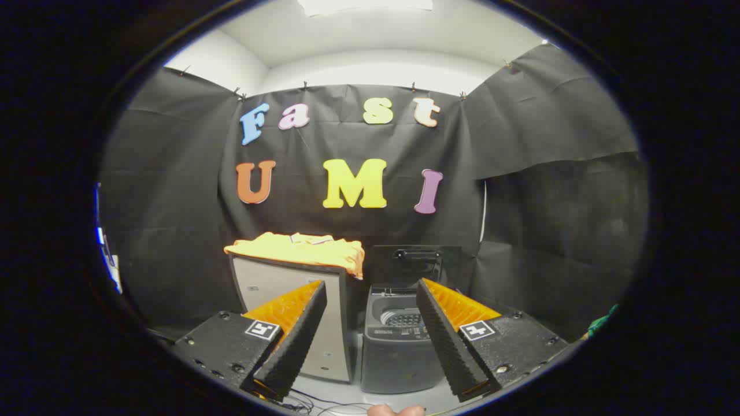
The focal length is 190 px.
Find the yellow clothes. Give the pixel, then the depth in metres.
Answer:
[300,249], 0.521 metres

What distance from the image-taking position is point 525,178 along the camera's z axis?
644mm

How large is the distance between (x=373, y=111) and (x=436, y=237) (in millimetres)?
982

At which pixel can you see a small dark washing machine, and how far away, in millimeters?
(399, 341), 384 millimeters

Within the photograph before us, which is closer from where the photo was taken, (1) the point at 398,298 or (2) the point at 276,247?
(2) the point at 276,247

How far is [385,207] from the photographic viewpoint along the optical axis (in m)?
1.055

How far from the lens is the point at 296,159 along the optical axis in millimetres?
1020

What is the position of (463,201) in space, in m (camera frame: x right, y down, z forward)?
(0.531, -0.064, 1.031)

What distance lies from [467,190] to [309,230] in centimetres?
99.0

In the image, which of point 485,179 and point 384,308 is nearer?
point 384,308

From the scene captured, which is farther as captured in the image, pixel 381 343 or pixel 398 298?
pixel 398 298

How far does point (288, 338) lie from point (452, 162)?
118.0 centimetres

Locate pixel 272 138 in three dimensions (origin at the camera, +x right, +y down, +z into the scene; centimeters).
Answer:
(-67.7, -54.6, 100.2)

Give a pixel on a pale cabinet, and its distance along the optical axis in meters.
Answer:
(330, 333), 0.423 meters

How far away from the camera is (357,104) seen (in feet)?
3.286

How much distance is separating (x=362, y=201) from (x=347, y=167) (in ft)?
0.791

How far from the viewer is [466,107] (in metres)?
0.964

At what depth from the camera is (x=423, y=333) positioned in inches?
16.22

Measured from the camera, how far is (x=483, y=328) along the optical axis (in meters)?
0.064

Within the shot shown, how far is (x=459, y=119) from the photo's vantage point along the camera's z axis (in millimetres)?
1005
